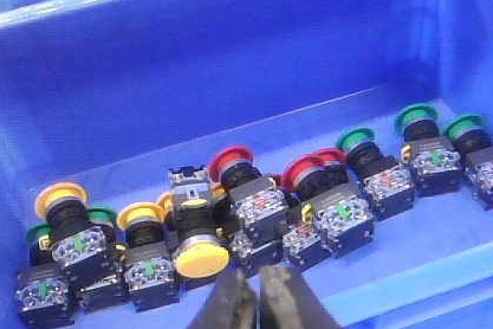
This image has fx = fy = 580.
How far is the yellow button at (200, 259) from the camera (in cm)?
40.2
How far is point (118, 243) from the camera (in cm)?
44.9
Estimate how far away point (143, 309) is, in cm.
42.8
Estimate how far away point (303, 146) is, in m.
0.531
